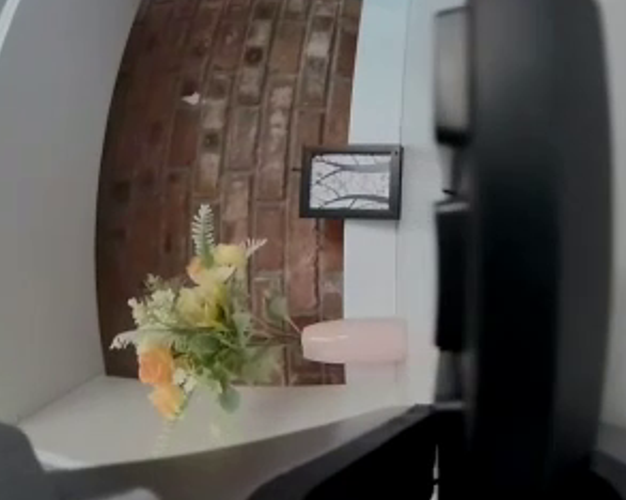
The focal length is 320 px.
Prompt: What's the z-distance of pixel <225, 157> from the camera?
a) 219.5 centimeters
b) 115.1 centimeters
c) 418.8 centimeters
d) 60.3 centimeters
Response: d) 60.3 centimeters

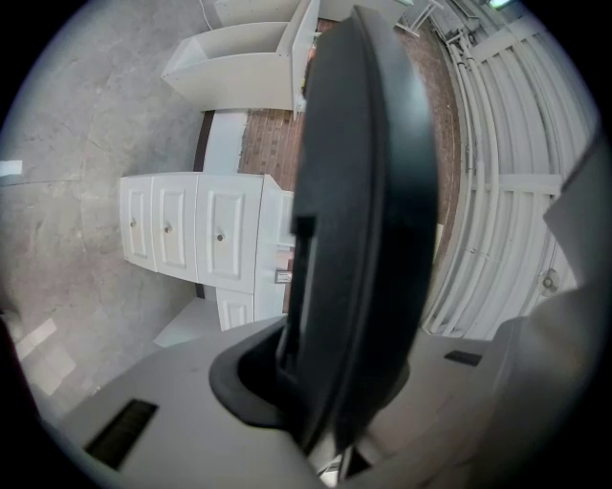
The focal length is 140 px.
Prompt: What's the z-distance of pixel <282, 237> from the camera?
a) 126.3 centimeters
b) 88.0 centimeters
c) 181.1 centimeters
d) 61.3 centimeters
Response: b) 88.0 centimeters

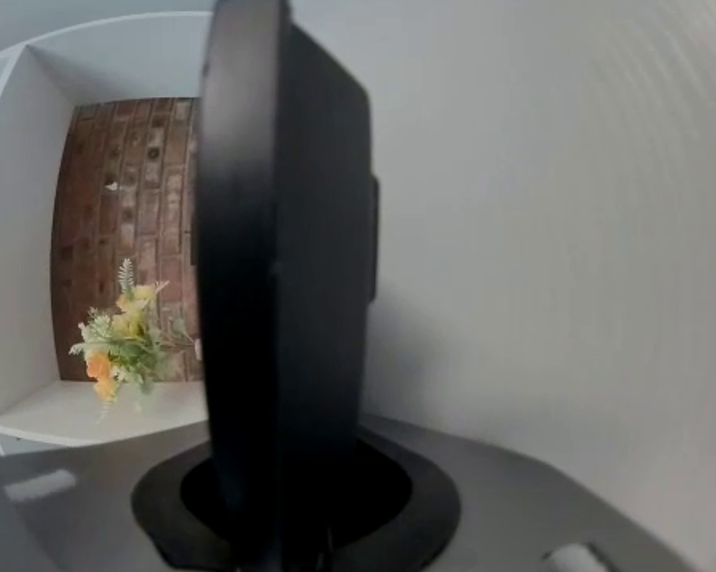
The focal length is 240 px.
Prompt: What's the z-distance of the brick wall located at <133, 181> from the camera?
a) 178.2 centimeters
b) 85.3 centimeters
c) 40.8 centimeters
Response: c) 40.8 centimeters

